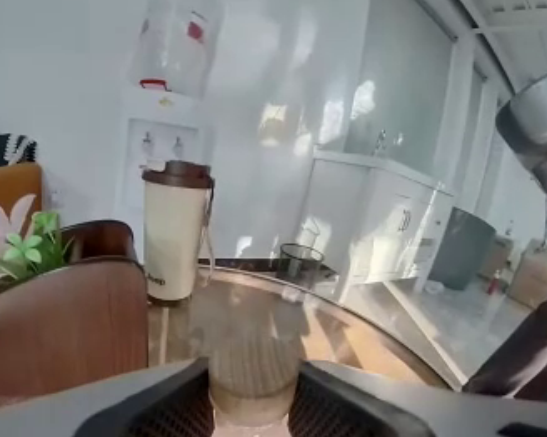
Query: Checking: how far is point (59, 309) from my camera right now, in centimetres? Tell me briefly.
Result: From the lens, point (59, 309) is about 13.6 centimetres away.
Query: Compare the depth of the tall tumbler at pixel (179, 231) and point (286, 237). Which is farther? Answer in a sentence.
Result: Comparing the tall tumbler at pixel (179, 231) with point (286, 237), the object at greater depth is point (286, 237).
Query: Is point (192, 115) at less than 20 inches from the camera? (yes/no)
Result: No.
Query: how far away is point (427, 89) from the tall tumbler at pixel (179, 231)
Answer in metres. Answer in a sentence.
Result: In the real scene, the tall tumbler at pixel (179, 231) and point (427, 89) are separated by 2.749 metres, point to point.
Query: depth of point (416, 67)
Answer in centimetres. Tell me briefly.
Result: From the lens, point (416, 67) is about 196.2 centimetres away.
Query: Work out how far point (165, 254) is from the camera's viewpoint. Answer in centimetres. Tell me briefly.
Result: Along the camera's viewing axis, point (165, 254) is 28.9 centimetres out.
